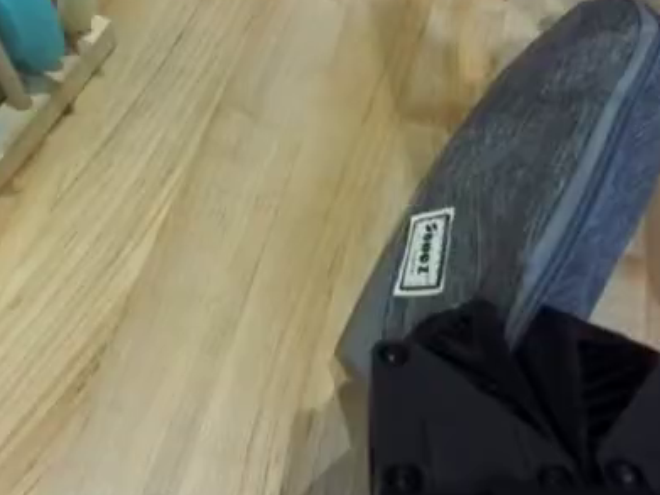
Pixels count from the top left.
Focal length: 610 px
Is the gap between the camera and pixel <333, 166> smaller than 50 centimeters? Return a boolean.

True

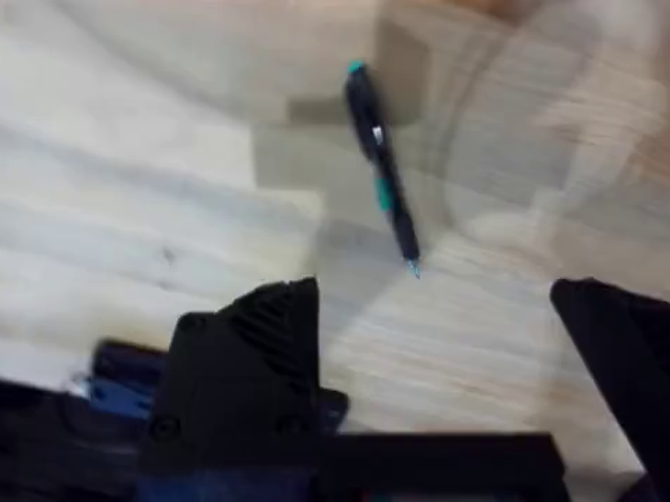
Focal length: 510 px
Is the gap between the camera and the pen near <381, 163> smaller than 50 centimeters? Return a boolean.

True

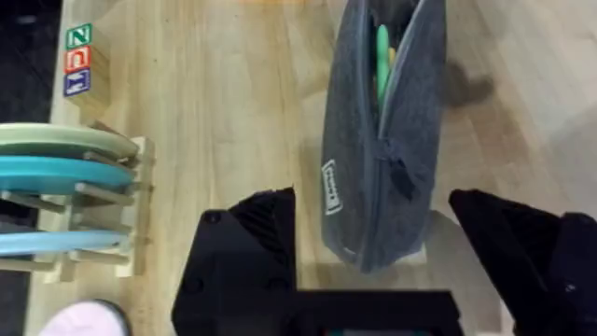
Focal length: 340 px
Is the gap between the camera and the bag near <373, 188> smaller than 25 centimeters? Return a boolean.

True

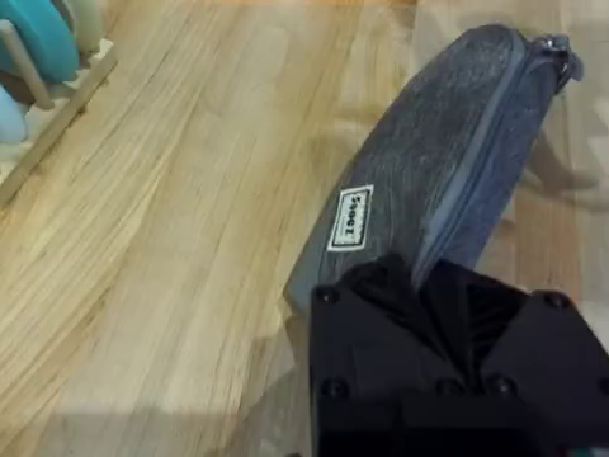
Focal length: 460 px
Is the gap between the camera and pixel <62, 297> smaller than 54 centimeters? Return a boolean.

True

